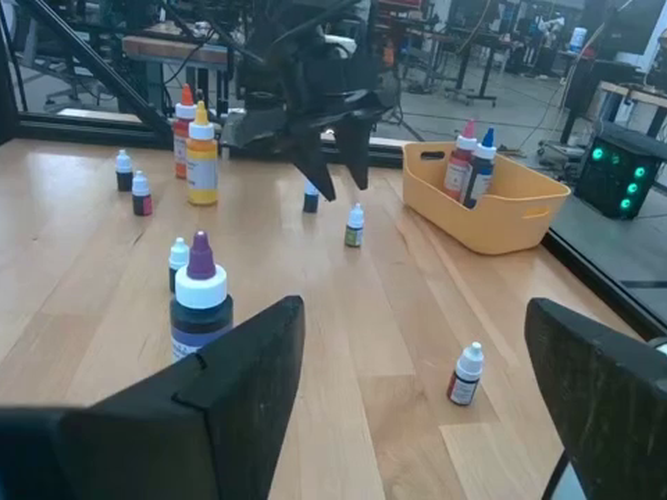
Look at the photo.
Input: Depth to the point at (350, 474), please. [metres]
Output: 0.254 m
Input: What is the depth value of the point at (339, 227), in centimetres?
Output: 53.2 cm
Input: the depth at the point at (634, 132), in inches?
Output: 118.3 in
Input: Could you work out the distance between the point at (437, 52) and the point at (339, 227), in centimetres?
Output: 378.5 cm
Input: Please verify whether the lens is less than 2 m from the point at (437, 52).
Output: no
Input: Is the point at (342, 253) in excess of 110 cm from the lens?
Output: no
